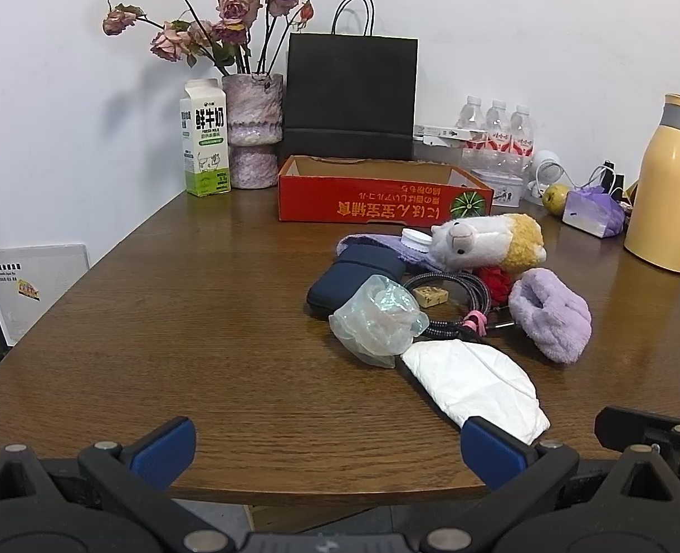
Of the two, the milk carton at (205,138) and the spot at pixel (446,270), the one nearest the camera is the spot at pixel (446,270).
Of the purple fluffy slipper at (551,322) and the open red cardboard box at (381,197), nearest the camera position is the purple fluffy slipper.
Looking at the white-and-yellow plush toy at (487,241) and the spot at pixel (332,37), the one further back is the spot at pixel (332,37).
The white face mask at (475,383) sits 27.1 centimeters from the camera.
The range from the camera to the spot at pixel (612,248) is 64.5 centimeters.
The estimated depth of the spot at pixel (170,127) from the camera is 87.6 centimeters.
